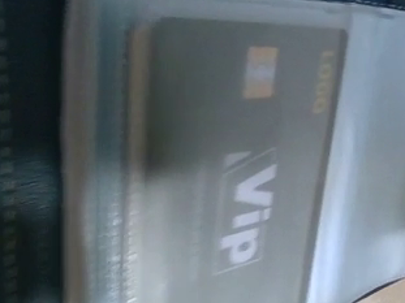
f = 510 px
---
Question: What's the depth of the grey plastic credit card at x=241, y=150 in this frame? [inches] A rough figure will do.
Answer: Depth: 4 inches.

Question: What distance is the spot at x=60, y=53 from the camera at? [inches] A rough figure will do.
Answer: I'd estimate 4 inches.

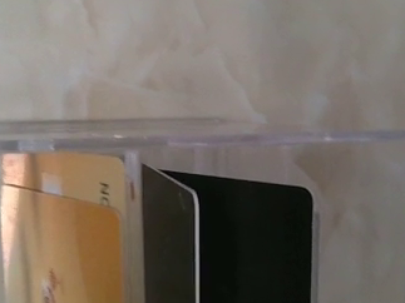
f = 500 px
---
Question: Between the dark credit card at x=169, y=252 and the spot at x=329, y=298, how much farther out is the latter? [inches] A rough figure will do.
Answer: My estimate is 4 inches.

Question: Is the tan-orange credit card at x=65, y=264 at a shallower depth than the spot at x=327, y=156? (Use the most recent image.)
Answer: Yes

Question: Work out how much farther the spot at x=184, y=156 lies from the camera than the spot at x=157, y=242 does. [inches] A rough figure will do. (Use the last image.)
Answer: Estimated 2 inches.

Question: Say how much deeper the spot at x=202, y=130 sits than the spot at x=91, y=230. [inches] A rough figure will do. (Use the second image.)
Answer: Close to 2 inches.

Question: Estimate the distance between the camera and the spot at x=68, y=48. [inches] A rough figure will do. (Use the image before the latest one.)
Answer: 4 inches, roughly.

